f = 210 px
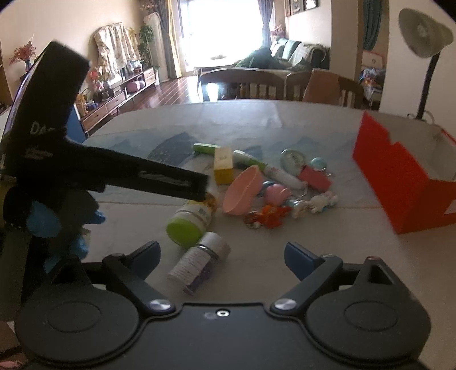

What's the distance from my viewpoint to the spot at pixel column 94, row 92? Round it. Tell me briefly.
Looks like 96 inches.
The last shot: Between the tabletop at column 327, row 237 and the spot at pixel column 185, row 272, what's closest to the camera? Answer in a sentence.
Pretty sure it's the spot at pixel column 185, row 272.
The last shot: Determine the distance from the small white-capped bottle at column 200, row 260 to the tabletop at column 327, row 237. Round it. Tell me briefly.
Just about 7 inches.
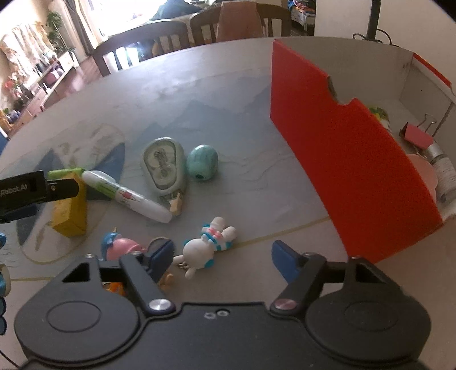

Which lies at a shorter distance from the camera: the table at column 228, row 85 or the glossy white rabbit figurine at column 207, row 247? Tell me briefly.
Going with the glossy white rabbit figurine.
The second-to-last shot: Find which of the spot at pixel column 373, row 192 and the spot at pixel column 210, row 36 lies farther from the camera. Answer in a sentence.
The spot at pixel column 210, row 36 is the farther one.
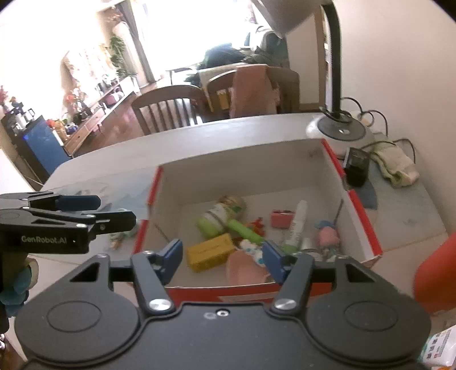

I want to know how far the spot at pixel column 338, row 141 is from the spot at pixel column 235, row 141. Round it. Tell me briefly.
Around 10 inches.
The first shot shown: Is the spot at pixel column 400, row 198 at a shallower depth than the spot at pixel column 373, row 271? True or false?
false
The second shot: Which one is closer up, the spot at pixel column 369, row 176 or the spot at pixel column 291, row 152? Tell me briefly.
The spot at pixel column 369, row 176, I think.
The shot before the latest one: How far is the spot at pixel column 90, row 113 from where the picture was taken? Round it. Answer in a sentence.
The depth is 13 inches.
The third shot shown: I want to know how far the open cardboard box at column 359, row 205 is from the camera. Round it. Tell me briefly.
Depth: 8 inches.
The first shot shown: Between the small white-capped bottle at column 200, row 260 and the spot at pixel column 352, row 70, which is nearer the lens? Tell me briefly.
the small white-capped bottle at column 200, row 260
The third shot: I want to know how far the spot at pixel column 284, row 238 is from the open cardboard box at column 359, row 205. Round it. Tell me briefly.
roughly 5 inches
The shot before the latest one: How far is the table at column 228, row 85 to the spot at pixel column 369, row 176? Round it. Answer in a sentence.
The distance is about 10 inches.
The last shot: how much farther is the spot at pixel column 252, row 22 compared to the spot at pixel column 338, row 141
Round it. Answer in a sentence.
I'd say 109 inches.
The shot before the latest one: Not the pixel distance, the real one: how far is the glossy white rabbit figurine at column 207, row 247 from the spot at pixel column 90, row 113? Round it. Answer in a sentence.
They're about 14 inches apart.
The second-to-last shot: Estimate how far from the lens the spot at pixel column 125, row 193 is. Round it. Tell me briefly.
Roughly 8 inches from the viewpoint.
